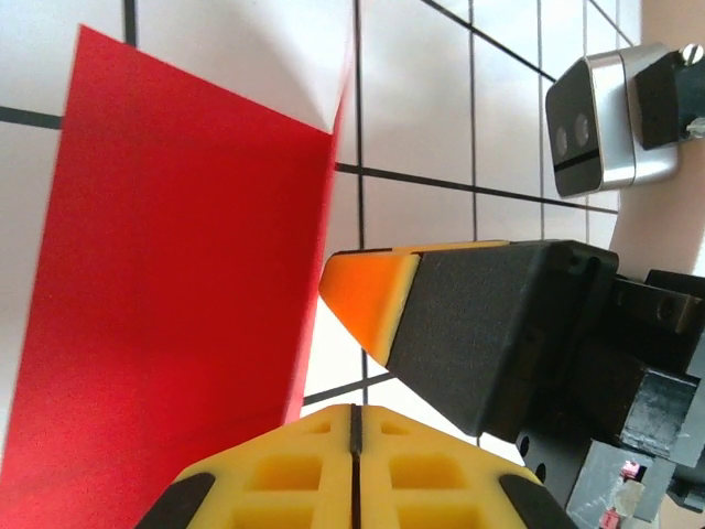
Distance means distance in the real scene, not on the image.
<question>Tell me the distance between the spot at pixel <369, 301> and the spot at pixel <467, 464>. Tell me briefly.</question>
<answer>Looks like 2.9 inches.</answer>
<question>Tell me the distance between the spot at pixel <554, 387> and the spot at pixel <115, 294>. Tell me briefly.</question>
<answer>Looks like 5.3 inches.</answer>
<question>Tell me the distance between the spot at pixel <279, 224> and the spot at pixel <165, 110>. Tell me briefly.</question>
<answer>Looks like 2.2 inches.</answer>
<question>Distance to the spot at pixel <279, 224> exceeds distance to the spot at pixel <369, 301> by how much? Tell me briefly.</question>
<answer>Approximately 1.5 inches.</answer>
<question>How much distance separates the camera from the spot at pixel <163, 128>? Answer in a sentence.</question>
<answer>It's 5.6 inches away.</answer>
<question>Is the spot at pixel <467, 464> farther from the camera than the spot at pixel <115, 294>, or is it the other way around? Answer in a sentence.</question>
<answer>That would be the spot at pixel <115, 294>.</answer>
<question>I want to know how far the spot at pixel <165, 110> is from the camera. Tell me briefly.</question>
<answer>Somewhere near 5.6 inches.</answer>
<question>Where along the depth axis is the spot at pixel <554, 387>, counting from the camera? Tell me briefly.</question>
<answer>Estimated at 5.0 inches.</answer>
